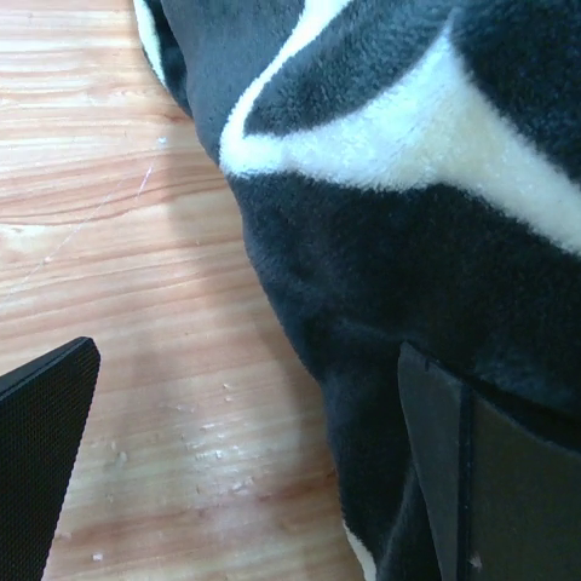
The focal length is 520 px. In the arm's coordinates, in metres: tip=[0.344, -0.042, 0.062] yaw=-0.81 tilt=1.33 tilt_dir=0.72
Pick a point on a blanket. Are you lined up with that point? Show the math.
Blanket: at (534, 182)
Spot straight below the gripper: (227, 396)
Gap right in the picture ≈ 0.029 m
Gap up in the picture ≈ -0.001 m
Picture right, in the arm's axes = (cos(yaw), sin(yaw)) = (cos(-0.81), sin(-0.81)) = (0.689, -0.724)
Picture up, in the arm's axes = (-sin(yaw), cos(yaw)) = (0.724, 0.689)
Move = gap right * picture right + gap up * picture up = 0.029 * (0.689, -0.724) + (-0.001) * (0.724, 0.689) = (0.019, -0.022) m
Target = tip + move = (0.344, -0.042) + (0.019, -0.022) = (0.363, -0.064) m
Length of the move = sqrt(0.019^2 + (-0.022)^2) = 0.029 m
Lined up (within 0.02 m)? 0.029 >= 0.02, so no
